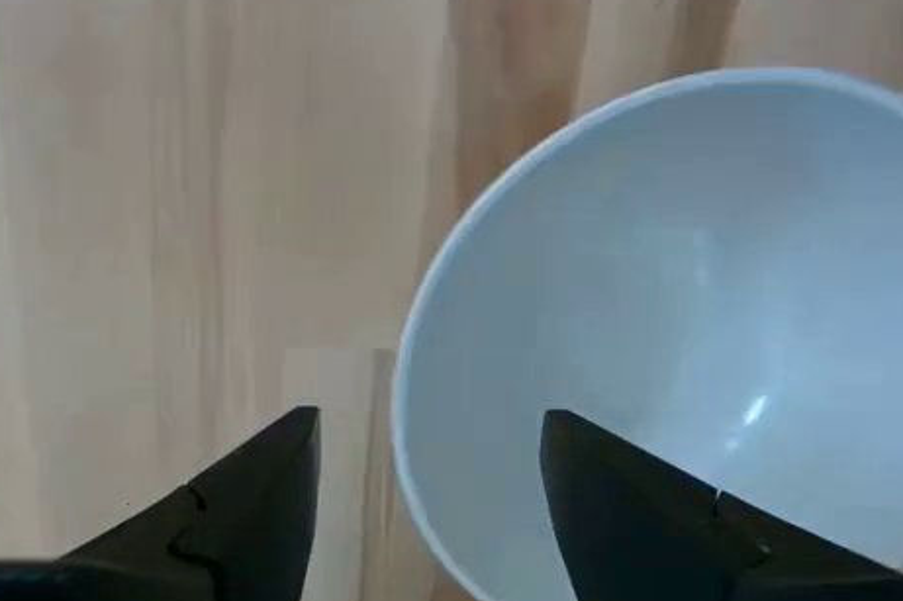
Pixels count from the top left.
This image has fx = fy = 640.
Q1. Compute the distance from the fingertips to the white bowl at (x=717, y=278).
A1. It measures 128 millimetres.

